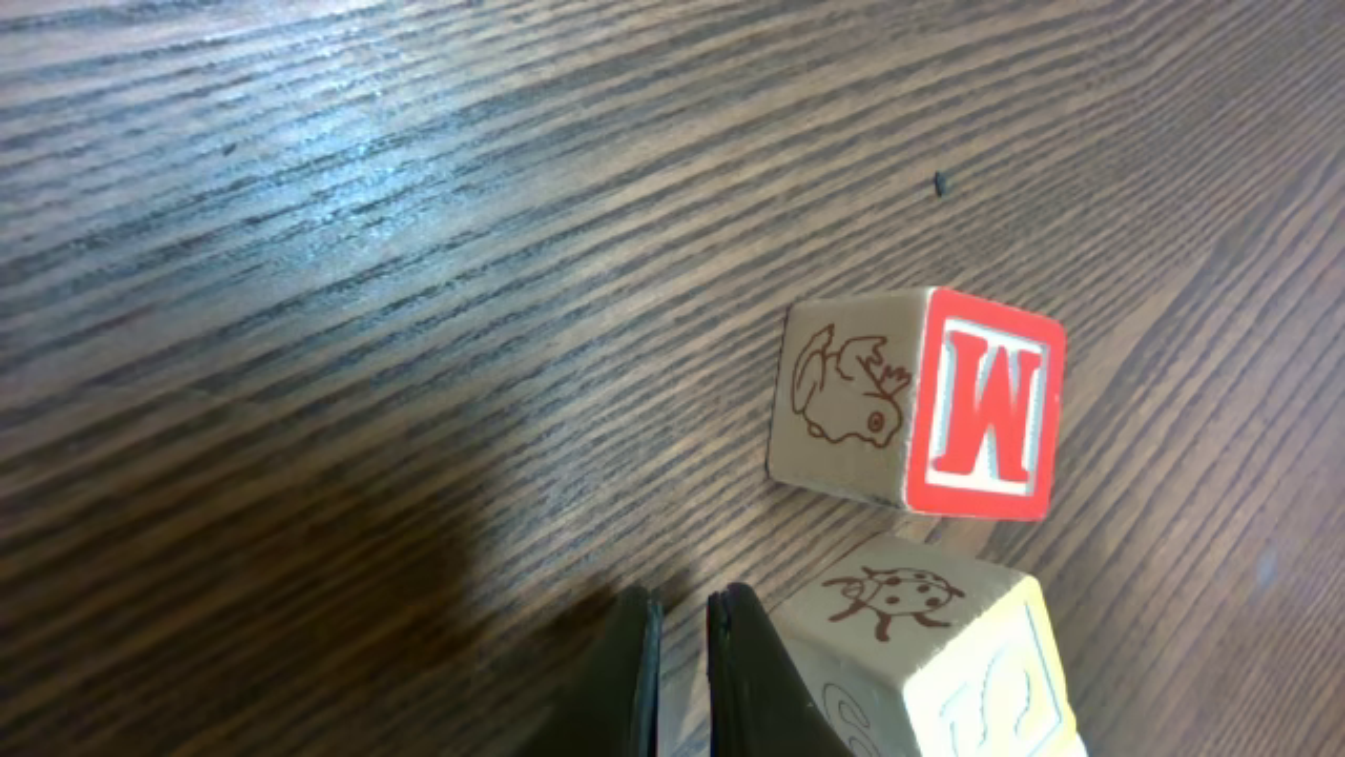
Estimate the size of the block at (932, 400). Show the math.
True size ~ 4.2 cm
Opposite edges: (778, 383), (1058, 415)
Size in pixels = sqrt((1058 - 778)**2 + (415 - 383)**2) = 282 px
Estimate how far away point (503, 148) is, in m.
0.093
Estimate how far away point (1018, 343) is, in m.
0.097
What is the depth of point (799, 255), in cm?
11.7
